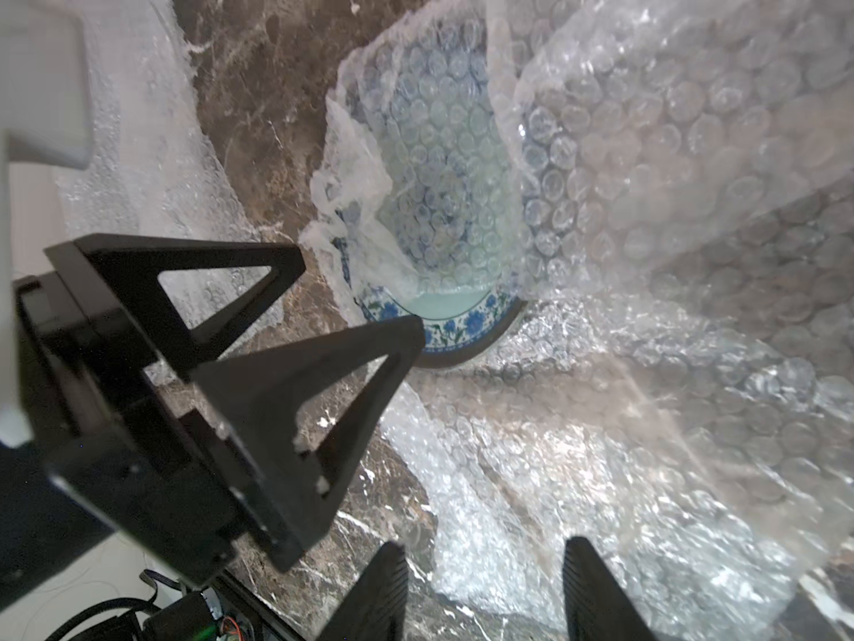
In the approach direction, what's the distance between the fingertips and the bubble wrap sheet at (693, 416)?
1) 6.1cm 2) 10.7cm
1
What left-right and up-down translation of the end effector aligns it with the blue-patterned plate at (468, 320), leaving depth alone, in cm?
Left by 0.9cm and up by 0.8cm.
How far is the blue-patterned plate beyond where the jaws currently end, along the gripper axis?
1) 24.6cm 2) 11.9cm 3) 2.8cm 4) 5.8cm
2
Which way should I jog the tool to line it up with the bubble wrap sheet at (693, 416), left or right?
1) left 2) right
2
